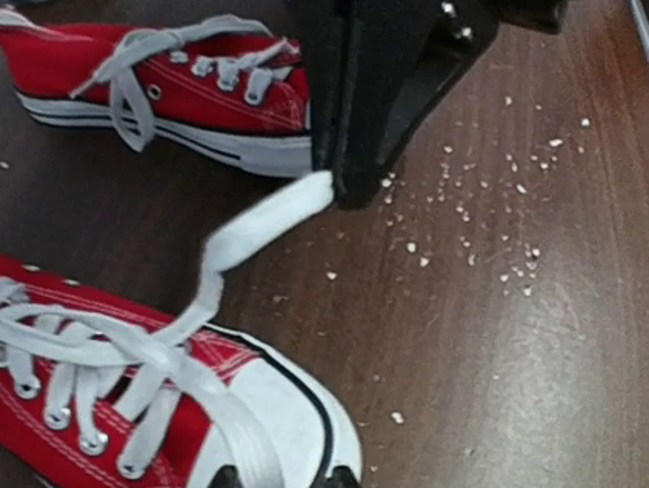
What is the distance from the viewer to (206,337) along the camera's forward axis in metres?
0.184

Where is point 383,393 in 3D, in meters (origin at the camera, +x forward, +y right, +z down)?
(0.215, 0.026, 0.063)

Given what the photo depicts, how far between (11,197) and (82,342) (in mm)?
156

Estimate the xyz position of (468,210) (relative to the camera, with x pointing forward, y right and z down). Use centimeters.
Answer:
(26.2, 7.5, -1.7)

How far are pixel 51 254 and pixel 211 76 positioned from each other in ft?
0.411

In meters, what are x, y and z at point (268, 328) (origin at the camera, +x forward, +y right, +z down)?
(0.229, -0.025, 0.038)

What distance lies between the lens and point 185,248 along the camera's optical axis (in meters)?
0.249

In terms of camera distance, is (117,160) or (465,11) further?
(117,160)

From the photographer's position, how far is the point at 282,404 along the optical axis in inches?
6.65

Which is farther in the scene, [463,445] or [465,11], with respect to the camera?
[463,445]

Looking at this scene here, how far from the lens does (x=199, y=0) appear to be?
0.360 metres

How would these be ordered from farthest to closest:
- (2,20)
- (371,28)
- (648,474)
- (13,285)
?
1. (2,20)
2. (648,474)
3. (13,285)
4. (371,28)

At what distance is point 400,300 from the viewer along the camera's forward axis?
9.32 inches

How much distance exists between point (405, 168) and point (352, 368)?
11.4 centimetres

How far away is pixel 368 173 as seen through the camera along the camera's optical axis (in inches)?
5.68

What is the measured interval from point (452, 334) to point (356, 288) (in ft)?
0.163

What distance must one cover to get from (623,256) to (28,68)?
1.160 feet

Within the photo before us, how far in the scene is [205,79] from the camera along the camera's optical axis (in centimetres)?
24.1

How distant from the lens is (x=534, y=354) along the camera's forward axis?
223 mm

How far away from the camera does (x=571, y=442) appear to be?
202 mm

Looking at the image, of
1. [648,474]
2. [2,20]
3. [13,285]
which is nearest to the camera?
[13,285]

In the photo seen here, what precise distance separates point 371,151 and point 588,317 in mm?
161

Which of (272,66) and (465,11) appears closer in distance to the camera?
(465,11)
